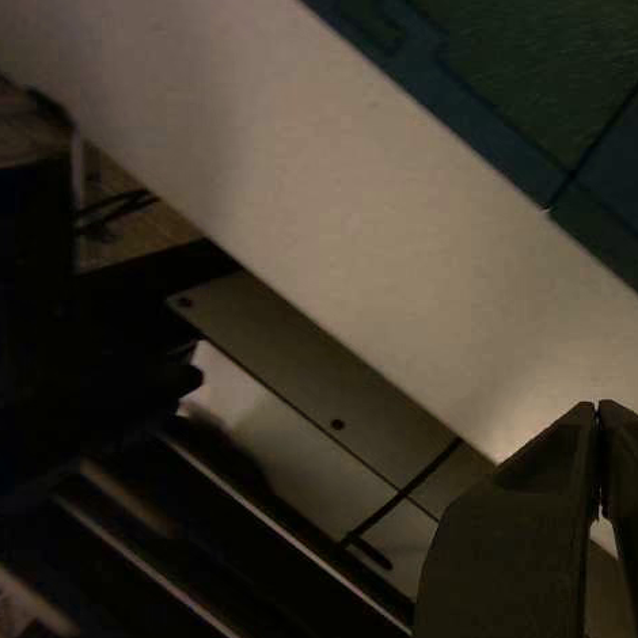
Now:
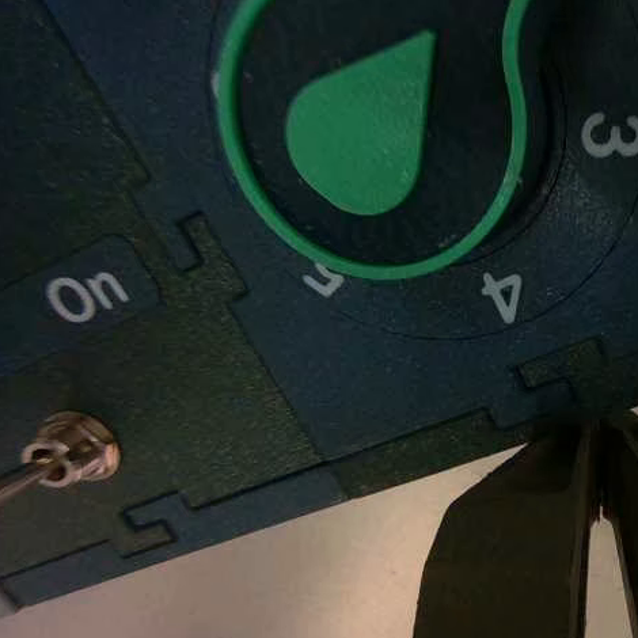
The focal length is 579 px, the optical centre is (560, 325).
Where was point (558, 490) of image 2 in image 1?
on the gripper
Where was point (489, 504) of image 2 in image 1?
on the gripper
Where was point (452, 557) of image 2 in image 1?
on the gripper
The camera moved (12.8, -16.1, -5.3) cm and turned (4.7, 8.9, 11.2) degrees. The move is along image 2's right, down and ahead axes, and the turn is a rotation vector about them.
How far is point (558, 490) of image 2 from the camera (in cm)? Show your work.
Same point in image 1: it moves with the camera, so can't triangulate
Depth: about 8.8 cm
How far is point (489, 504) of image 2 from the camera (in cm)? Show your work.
Same point in image 1: it moves with the camera, so can't triangulate
Depth: about 8.4 cm
